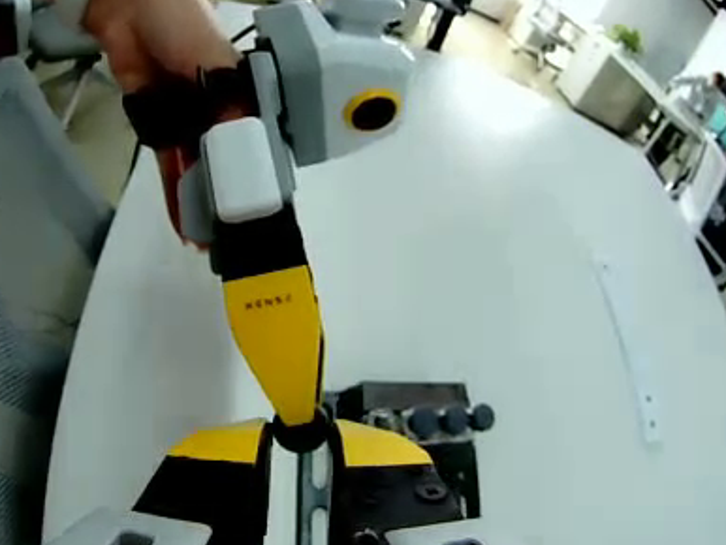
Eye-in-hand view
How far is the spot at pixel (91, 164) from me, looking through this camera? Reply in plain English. The distance from the camera to the spot at pixel (91, 164) is 41.7 inches.
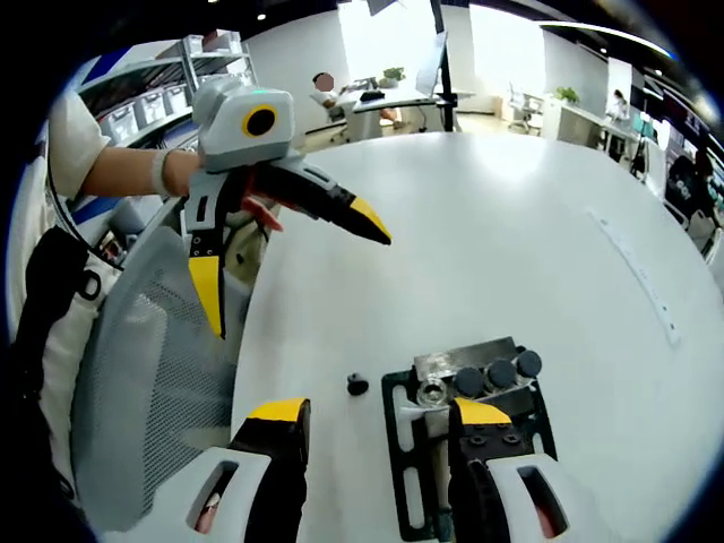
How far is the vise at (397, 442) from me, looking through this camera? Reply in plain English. The distance from the camera to the vise at (397, 442) is 6.3 inches.
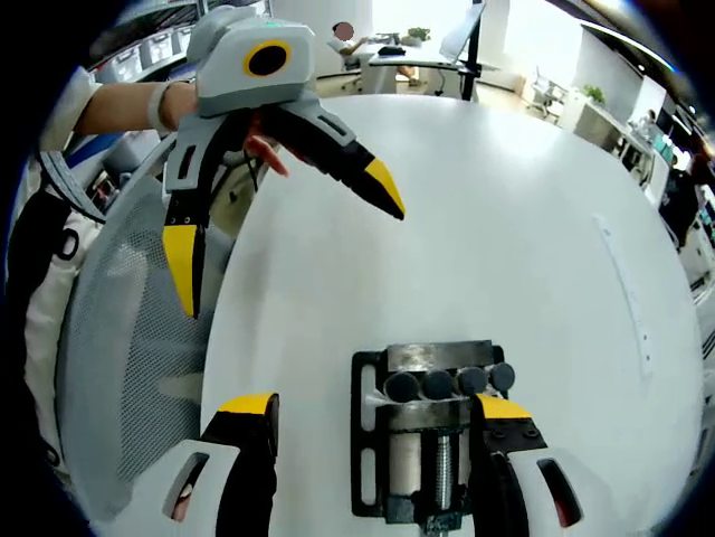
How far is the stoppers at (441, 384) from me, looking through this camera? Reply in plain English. The distance from the camera to the stoppers at (441, 384) is 5.0 inches.
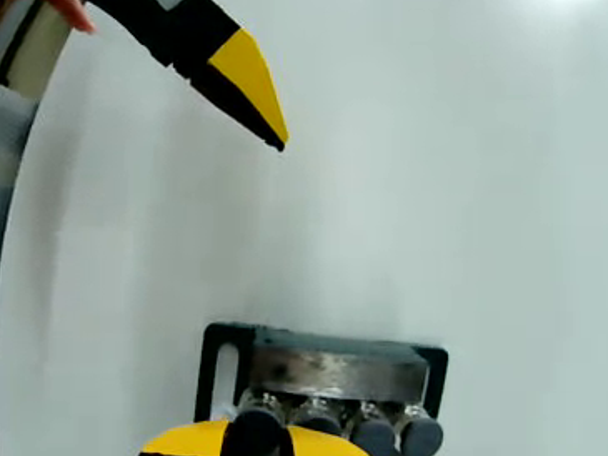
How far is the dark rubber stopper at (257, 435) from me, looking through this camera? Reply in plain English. The distance from the camera to the dark rubber stopper at (257, 435) is 4.1 inches.
